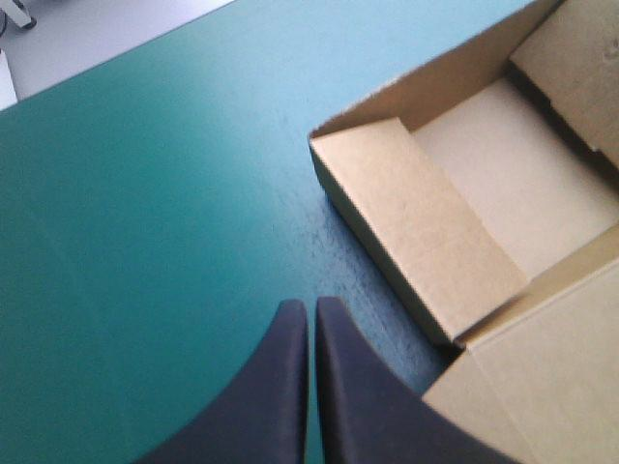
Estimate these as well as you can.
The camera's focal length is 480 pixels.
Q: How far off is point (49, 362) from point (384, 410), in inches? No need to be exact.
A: approx. 17in
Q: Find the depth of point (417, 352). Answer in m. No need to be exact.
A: approx. 0.39m
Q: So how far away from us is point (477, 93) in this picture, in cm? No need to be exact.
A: approx. 47cm
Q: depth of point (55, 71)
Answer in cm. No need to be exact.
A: approx. 138cm
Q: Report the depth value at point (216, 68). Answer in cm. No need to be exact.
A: approx. 52cm
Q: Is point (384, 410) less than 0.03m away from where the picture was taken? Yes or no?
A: no
